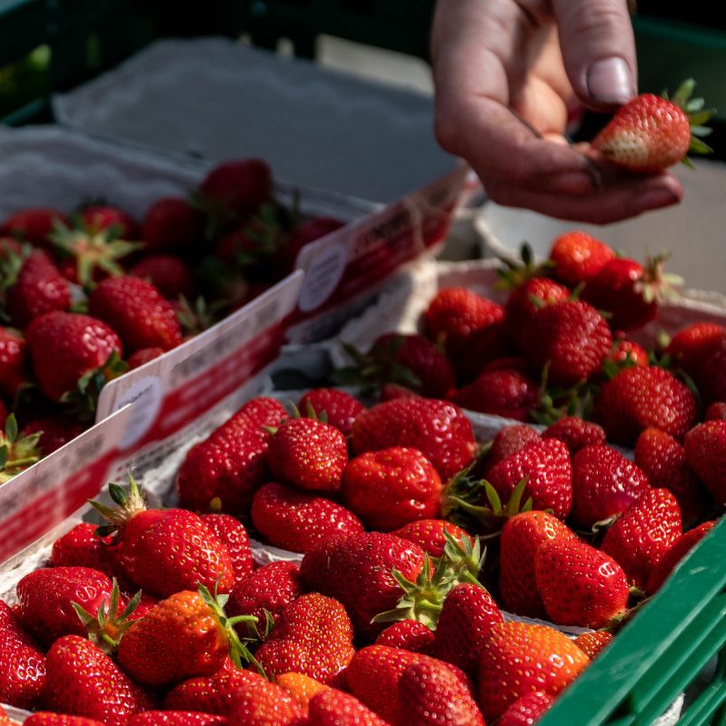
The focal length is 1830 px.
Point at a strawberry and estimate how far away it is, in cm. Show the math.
Position in the image: (164, 546)
Edge pixels: (92, 501), (231, 589)
Size in the image = sqrt((231 - 92)**2 + (589 - 501)**2) = 165 px
Actual size ~ 5.0 cm
Distance from the camera = focal length * actual size / size in the image = 1830 * 5.0 / 165 = 55.5 cm
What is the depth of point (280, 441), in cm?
59.9
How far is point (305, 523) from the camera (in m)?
0.585
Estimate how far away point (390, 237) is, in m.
0.735
